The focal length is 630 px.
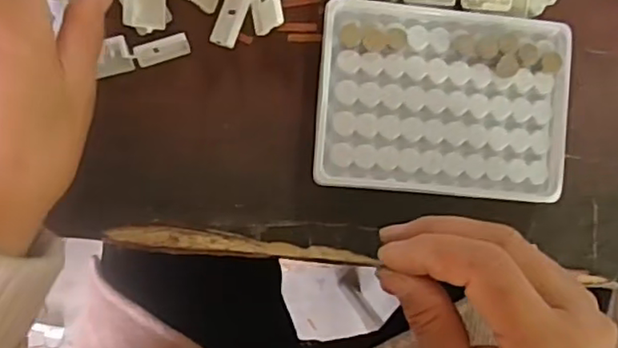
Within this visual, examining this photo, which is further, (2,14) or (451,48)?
(451,48)

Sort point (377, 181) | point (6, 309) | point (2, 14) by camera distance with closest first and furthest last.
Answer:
point (2, 14) < point (6, 309) < point (377, 181)

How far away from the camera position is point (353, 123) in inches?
12.75

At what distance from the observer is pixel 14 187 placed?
240 millimetres

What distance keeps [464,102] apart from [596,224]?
10.7 centimetres

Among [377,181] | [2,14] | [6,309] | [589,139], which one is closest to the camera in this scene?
[2,14]

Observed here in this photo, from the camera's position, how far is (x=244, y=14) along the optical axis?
0.31 metres

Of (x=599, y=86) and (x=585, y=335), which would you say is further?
(x=599, y=86)

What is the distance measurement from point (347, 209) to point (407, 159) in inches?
1.81

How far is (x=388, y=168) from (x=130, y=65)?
0.471 feet

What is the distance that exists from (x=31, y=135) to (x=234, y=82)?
12.6 centimetres

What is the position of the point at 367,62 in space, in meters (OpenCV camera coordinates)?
(0.030, -0.056, 0.324)

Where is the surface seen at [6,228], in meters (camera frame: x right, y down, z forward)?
(-0.118, 0.021, 0.245)

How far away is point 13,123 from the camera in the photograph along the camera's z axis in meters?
0.23

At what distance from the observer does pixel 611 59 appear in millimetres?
365

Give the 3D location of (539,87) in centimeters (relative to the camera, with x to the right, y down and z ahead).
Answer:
(12.1, -4.5, 33.5)

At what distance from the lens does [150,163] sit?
32.8 centimetres

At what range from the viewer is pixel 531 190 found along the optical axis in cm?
33.3

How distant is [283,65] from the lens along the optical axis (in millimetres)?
343

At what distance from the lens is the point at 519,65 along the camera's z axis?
13.02 inches

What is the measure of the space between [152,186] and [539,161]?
0.669 ft

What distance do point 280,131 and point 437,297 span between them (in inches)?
5.35

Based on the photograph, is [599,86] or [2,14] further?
[599,86]
